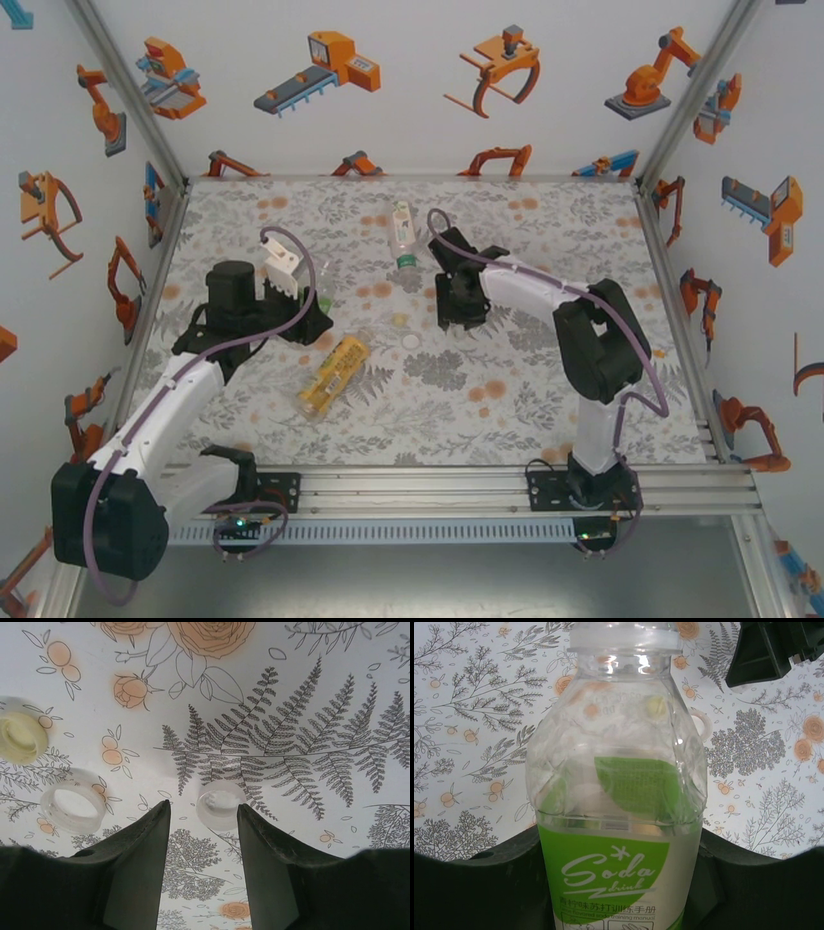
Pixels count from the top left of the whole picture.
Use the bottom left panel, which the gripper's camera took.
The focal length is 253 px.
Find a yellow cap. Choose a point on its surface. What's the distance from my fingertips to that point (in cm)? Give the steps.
Where the fingertips would meet: at (203, 807), depth ≈ 14.9 cm
Yellow cap: at (22, 738), depth ≈ 15.4 cm
Ahead = object depth − fingertip depth = 15.4 − 14.9 = 0.5 cm
Right of the fingertips ≈ -11.2 cm
Down from the fingertips ≈ -4.2 cm
Distance = √(ahead² + right² + down²) = √(0.5² + (-11.2)² + (-4.2)²) = 12.0 cm
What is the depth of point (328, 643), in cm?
11.5
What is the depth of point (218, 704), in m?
0.135
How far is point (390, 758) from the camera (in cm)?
14.3
